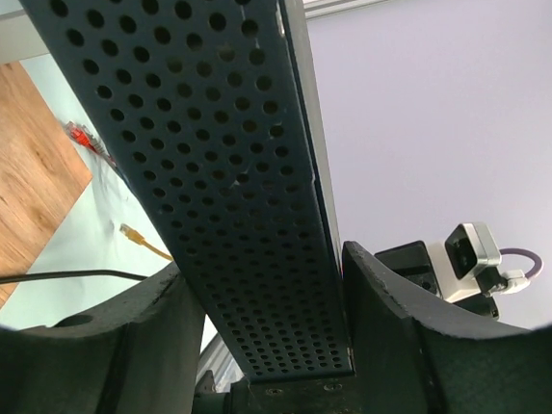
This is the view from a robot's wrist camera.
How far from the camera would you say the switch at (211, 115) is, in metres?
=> 0.073 metres
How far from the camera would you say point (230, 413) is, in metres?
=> 0.625 metres
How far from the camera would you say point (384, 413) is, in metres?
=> 0.089 metres
